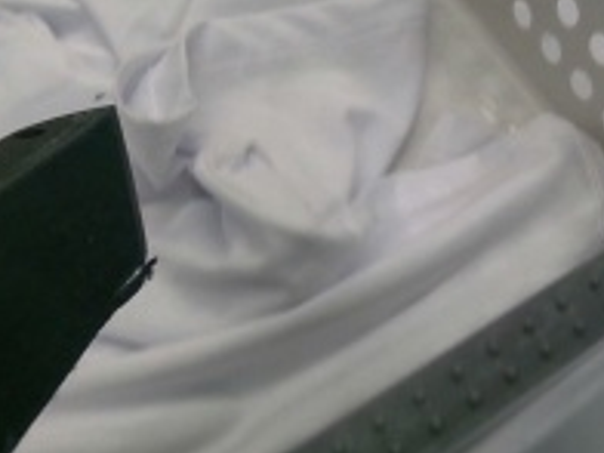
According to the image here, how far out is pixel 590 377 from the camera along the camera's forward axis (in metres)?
0.170

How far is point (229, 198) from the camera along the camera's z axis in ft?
0.457

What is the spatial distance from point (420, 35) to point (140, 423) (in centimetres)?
13.2

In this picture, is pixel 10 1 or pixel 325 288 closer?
pixel 325 288

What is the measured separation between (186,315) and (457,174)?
8.0cm

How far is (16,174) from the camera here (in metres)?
0.072

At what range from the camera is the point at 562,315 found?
93 mm

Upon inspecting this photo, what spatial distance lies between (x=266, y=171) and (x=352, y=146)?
0.134ft

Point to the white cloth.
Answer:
(269, 134)

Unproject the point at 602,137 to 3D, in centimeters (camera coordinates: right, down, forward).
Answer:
(8.7, -2.6, 18.2)

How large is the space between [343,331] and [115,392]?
46mm

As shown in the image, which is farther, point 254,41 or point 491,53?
point 491,53

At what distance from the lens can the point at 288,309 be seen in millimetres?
137

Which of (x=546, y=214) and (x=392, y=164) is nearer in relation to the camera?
(x=546, y=214)

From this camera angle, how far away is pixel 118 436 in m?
0.143

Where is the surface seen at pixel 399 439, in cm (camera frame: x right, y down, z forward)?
(1.3, 2.8, 8.8)

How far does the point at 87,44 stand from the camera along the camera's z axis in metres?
0.198

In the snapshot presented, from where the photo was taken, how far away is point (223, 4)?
7.48 inches
